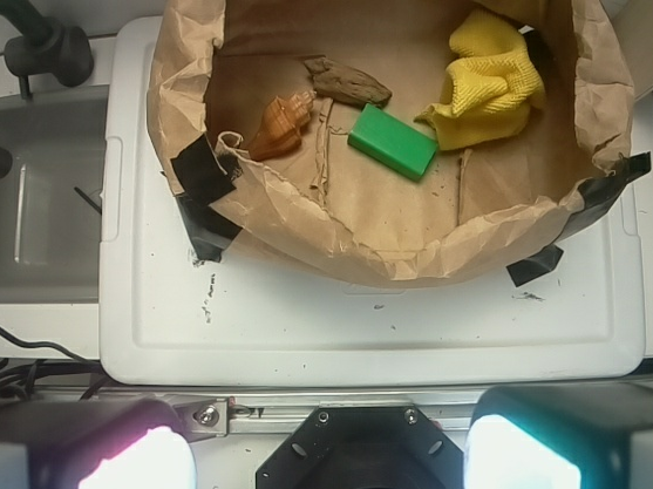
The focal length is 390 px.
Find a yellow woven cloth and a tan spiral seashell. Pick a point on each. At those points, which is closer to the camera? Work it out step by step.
Yellow woven cloth: pixel (492, 87), depth ≈ 22.7 cm
Tan spiral seashell: pixel (277, 137), depth ≈ 26.5 cm
Comparison: 22.7 < 26.5
Closer: yellow woven cloth
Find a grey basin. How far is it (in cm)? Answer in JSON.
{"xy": [29, 233], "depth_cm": 37.0}
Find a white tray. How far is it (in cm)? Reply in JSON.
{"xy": [237, 321], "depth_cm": 28.0}
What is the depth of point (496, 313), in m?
0.275
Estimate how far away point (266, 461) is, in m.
0.261
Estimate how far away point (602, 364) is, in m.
0.271
